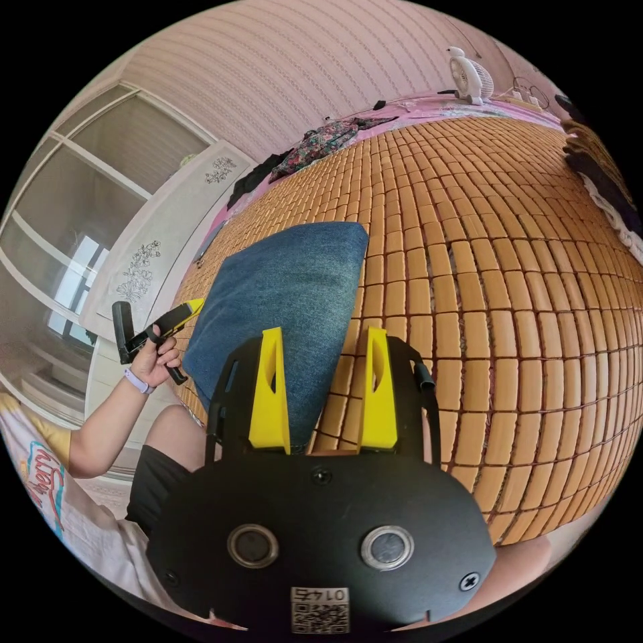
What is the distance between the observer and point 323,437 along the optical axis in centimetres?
15.3

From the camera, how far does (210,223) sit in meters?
1.106

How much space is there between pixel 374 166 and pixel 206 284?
609mm

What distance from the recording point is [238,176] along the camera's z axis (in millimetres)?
1225

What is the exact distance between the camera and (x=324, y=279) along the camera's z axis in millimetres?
179

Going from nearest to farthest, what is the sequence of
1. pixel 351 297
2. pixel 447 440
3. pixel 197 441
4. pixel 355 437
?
pixel 447 440, pixel 355 437, pixel 351 297, pixel 197 441

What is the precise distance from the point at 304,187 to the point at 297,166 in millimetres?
264

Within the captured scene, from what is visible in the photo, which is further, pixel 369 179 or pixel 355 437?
pixel 369 179

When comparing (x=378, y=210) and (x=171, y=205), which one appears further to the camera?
(x=171, y=205)

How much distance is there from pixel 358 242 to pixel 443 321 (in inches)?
4.99

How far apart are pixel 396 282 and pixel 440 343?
7.7 centimetres

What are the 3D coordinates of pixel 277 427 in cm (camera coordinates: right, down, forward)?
(-1.7, 3.7, 6.3)

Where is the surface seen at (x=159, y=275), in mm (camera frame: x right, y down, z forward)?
(-995, -319, 864)

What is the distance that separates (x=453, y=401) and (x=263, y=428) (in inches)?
5.22

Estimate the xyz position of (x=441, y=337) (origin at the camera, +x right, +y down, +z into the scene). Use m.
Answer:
(0.099, 0.008, 0.137)

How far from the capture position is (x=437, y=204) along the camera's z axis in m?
0.181

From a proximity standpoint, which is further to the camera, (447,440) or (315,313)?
(315,313)

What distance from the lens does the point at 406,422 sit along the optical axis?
0.062 m

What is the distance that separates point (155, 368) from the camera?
266 mm

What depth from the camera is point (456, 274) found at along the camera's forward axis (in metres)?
0.147

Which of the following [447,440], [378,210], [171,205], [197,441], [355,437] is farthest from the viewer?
[171,205]

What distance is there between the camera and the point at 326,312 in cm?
16.5

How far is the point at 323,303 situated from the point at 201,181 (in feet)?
5.475
